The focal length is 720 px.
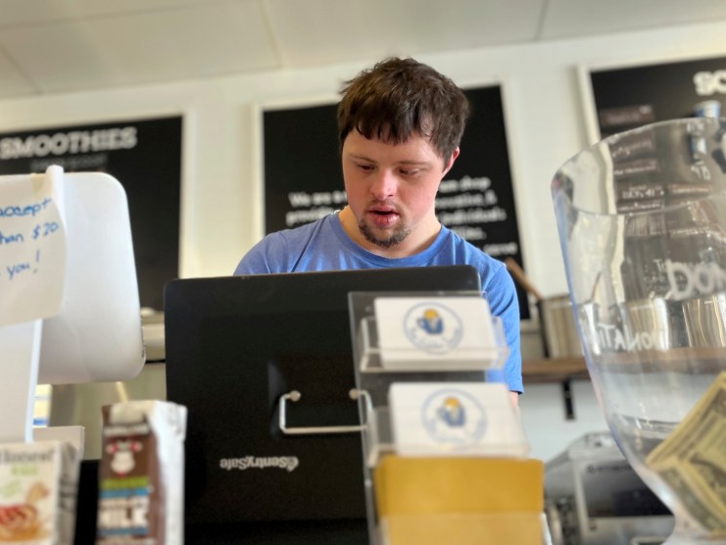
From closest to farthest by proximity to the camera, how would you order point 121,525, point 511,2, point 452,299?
point 121,525 → point 452,299 → point 511,2

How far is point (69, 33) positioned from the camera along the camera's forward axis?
2.49 meters

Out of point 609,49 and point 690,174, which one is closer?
point 690,174

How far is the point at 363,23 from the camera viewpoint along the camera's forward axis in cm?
252

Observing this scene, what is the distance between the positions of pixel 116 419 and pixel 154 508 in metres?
0.07

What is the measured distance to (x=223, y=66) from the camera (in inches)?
107

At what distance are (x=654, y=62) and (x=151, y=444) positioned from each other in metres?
2.58

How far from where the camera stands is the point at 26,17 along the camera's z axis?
7.89 feet

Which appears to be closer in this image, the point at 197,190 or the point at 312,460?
the point at 312,460

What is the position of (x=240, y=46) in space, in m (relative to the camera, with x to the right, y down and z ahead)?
(-0.45, -0.83, 2.62)

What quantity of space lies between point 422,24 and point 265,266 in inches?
60.5

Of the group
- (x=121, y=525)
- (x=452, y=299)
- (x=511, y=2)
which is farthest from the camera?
(x=511, y=2)

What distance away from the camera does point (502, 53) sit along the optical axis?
272cm

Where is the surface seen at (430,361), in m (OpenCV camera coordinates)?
(0.05, 0.07, 0.56)

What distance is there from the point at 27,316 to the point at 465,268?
440 mm

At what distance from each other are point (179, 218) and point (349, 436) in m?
2.04

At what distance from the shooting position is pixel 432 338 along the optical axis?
57cm

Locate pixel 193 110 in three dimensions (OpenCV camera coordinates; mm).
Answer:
(-656, -627, 2744)

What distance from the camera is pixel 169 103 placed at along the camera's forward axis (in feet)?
9.07

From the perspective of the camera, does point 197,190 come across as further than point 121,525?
Yes

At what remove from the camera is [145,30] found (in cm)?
251

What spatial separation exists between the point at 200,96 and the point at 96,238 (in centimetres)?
216

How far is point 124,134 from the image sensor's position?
2.71m
